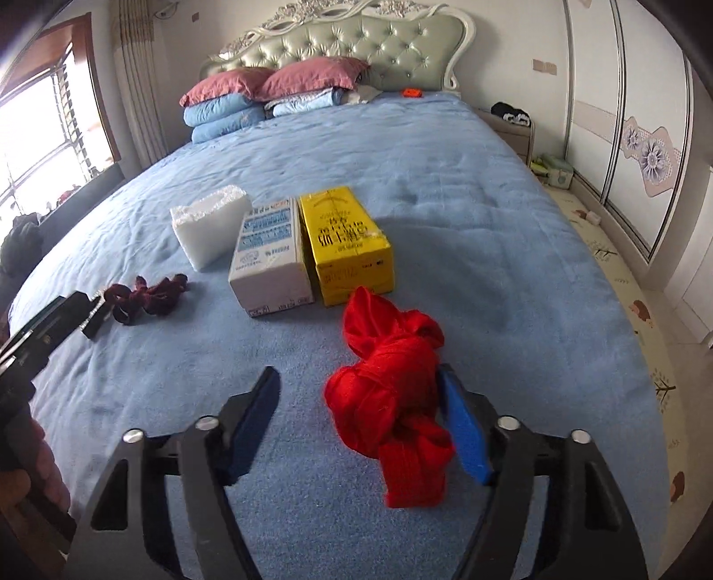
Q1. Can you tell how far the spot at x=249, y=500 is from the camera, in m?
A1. The spot at x=249, y=500 sits about 0.100 m away.

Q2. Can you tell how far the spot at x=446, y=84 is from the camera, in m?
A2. The spot at x=446, y=84 sits about 1.296 m away.

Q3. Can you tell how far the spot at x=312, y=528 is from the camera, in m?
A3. The spot at x=312, y=528 sits about 0.089 m away.

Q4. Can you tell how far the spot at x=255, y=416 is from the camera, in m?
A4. The spot at x=255, y=416 sits about 0.081 m away.

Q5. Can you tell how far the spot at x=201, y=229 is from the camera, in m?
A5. The spot at x=201, y=229 sits about 0.228 m away.

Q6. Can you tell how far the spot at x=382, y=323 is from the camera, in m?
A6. The spot at x=382, y=323 sits about 0.140 m away.

